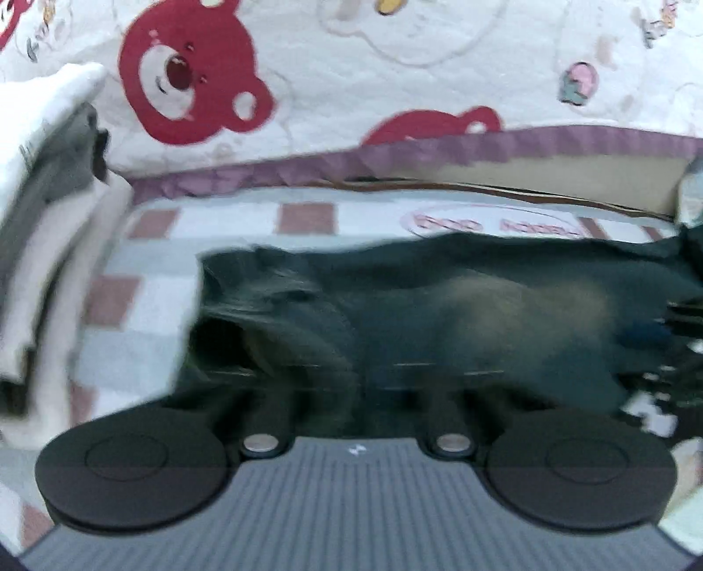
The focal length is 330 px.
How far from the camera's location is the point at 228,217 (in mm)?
383

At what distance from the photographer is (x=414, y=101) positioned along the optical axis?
0.363 m

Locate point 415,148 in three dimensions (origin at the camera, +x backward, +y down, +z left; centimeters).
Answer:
(-40.4, -16.6, -7.8)

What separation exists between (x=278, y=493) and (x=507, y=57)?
0.455 metres

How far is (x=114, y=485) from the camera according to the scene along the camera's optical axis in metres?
0.040

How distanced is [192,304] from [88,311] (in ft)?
0.440

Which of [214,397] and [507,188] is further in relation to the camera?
[507,188]

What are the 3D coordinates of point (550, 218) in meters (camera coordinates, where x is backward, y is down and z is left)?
(-0.410, -0.083, -0.277)

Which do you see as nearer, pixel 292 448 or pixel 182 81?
pixel 292 448

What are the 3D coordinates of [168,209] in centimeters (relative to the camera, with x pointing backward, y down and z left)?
(-39.8, -9.3, 25.5)

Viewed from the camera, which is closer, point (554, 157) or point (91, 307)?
point (91, 307)

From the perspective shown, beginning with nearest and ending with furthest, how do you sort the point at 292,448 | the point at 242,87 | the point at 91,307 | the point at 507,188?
the point at 292,448 < the point at 91,307 < the point at 242,87 < the point at 507,188

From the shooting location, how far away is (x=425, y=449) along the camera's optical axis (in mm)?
61

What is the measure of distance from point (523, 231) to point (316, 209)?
26.2cm

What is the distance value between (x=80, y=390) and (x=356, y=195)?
388 millimetres

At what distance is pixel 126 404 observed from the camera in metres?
0.209

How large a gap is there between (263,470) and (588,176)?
22.73 inches

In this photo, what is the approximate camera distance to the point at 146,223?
377 mm

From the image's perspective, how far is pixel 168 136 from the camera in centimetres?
37.9

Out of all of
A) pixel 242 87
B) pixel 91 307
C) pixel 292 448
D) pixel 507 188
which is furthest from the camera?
pixel 507 188

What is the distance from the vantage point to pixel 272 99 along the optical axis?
0.363 meters

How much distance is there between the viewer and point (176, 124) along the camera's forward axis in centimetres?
37.2

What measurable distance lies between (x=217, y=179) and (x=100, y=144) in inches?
6.91
